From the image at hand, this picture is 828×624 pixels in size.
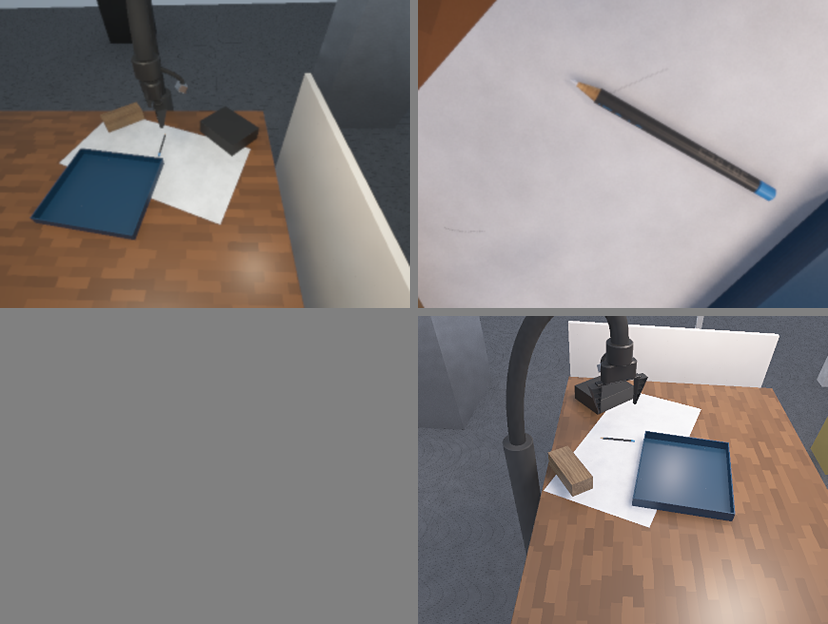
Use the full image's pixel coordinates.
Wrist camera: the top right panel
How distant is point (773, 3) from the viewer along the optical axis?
17.9 centimetres

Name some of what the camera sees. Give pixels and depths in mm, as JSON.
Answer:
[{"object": "pen", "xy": [676, 140], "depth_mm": 203}]

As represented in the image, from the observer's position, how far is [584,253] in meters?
0.249

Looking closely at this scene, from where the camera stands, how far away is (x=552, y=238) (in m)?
0.246

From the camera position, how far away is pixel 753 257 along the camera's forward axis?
0.240 metres

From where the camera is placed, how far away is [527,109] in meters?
0.212

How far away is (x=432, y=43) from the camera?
0.202 m

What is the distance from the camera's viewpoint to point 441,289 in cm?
27.1

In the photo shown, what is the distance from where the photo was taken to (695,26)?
0.187 metres
